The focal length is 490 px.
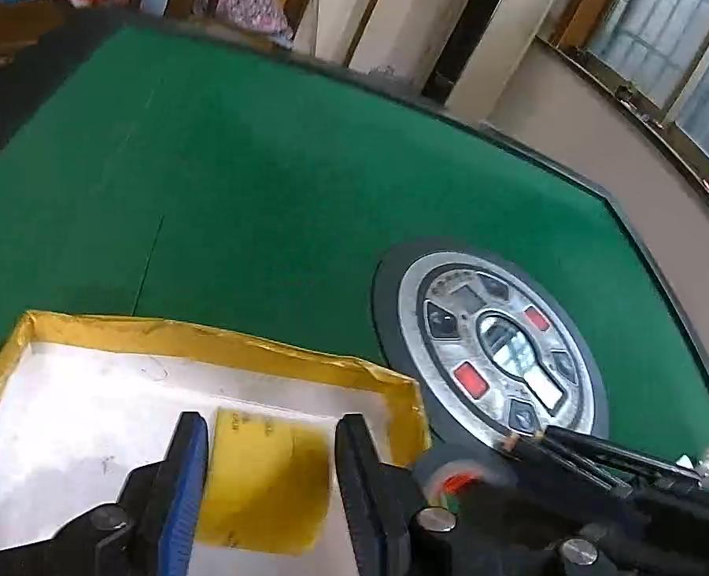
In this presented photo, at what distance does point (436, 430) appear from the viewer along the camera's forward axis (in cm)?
26.4

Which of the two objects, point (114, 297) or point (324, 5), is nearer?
point (114, 297)

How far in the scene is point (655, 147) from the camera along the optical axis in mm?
1351

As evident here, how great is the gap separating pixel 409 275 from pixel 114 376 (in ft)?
0.73

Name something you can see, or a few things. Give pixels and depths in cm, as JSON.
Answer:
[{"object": "yellow tape roll", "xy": [266, 484], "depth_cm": 10.5}, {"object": "green table", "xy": [262, 182], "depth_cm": 35.3}]

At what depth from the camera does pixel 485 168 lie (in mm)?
576

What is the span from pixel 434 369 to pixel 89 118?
31.8cm

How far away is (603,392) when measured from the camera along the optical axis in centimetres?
36.8

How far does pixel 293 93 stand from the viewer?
0.50m

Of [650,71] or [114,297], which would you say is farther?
[650,71]

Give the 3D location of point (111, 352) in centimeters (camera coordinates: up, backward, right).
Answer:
(-2.7, -18.4, -10.1)

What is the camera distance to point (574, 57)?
1.77 m

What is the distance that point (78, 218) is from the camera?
9.92 inches

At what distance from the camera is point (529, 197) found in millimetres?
575

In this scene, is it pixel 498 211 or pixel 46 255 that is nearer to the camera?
pixel 46 255

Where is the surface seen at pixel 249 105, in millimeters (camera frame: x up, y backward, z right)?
(177, -435, -97)

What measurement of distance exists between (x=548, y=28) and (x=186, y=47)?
1.96m

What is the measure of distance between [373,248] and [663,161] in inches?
57.25
